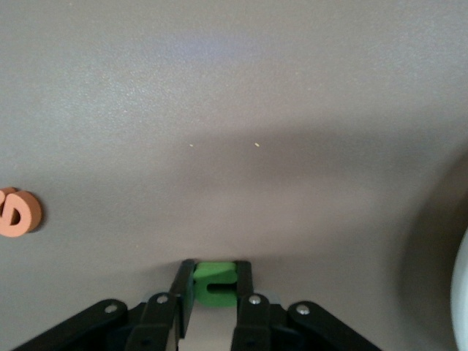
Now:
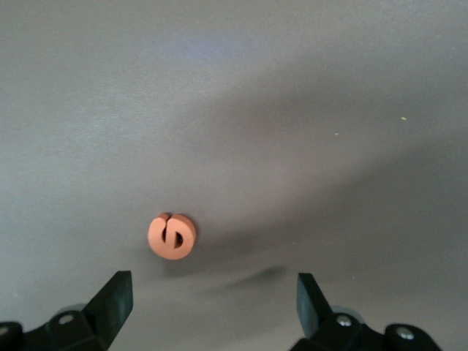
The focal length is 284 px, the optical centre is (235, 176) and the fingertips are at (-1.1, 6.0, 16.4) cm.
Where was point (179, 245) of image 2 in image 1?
[16, 223]
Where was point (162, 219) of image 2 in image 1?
[2, 193]
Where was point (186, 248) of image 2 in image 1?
[23, 228]
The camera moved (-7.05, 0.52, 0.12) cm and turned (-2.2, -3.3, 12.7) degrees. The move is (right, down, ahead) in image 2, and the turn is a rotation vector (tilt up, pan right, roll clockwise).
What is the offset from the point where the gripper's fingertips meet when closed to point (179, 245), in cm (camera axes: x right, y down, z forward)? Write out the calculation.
In image 1: (16, 223)
Lens distortion: small
Corrected for the turn = (16, 223) rotated by (2.2, 3.3, -12.7) degrees = (56, 253)
Disparity in x = 56 - 179 = -123 px
Pixels from centre = 56 - 235 = -179 px
Depth = (focal length × move right - pixels from centre × move ahead) / disparity = (284 × (-7.05) - (-179) × 0.12) / (-123) = (-2002.2 - (-21.48)) / (-123) = -1980.72 / (-123) = 16.1 cm
Right of the camera = (x - centre x) × depth / focal length = (179 - 235) × 16.1 / 284 = -3.2 cm
Down from the camera = (y - centre y) × depth / focal length = (245 - 176) × 16.1 / 284 = 3.9 cm
Offset = (right, down, depth) - fingertips = (-3.2, 3.9, 16.1) - (-1.1, 6.0, 16.4) = (-2.1, -2.1, -0.3) cm
Between the fingers? no
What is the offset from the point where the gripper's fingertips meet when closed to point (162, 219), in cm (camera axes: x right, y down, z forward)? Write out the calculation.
In image 1: (2, 193)
Lens distortion: small
Corrected for the turn = (2, 193) rotated by (2.2, 3.3, -12.7) degrees = (37, 228)
Disparity in x = 37 - 162 = -125 px
Pixels from centre = 37 - 235 = -198 px
Depth = (focal length × move right - pixels from centre × move ahead) / disparity = (284 × (-7.05) - (-198) × 0.12) / (-125) = (-2002.2 - (-23.76)) / (-125) = -1978.44 / (-125) = 15.8 cm
Right of the camera = (x - centre x) × depth / focal length = (162 - 235) × 15.8 / 284 = -4.1 cm
Down from the camera = (y - centre y) × depth / focal length = (219 - 176) × 15.8 / 284 = 2.4 cm
Offset = (right, down, depth) - fingertips = (-4.1, 2.4, 15.8) - (-1.1, 6.0, 16.4) = (-3.0, -3.6, -0.6) cm
Between the fingers? no
